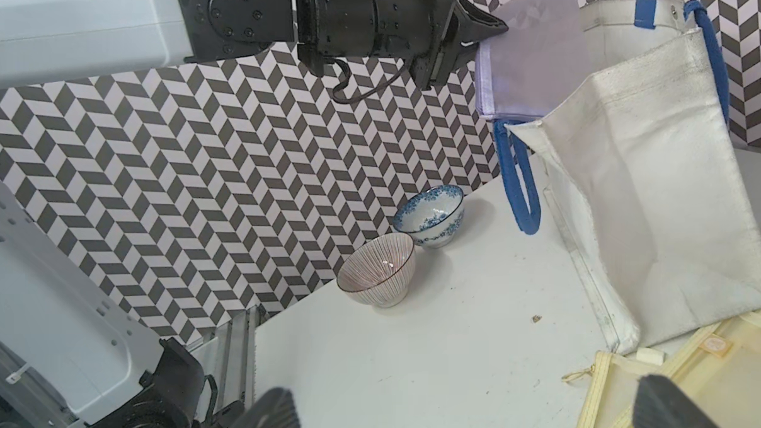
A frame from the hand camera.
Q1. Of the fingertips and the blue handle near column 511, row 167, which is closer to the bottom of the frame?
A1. the fingertips

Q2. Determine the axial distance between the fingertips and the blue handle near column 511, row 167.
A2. roughly 0.271 meters

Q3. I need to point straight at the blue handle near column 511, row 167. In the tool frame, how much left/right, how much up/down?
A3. right by 0.061 meters; down by 0.080 meters

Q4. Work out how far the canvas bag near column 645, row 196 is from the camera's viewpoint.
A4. roughly 0.333 meters

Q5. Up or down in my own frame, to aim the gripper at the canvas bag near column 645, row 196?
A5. down

